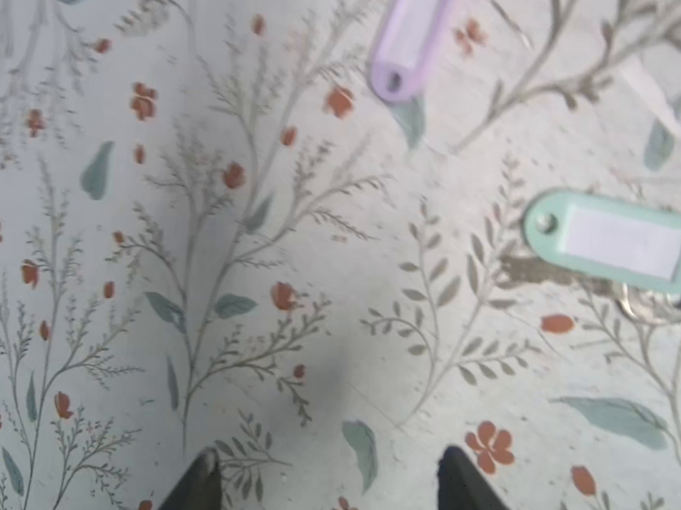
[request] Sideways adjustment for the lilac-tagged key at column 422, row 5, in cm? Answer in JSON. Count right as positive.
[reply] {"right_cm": 3.4}
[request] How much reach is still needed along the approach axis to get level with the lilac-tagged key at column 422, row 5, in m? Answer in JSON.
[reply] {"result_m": 0.100}
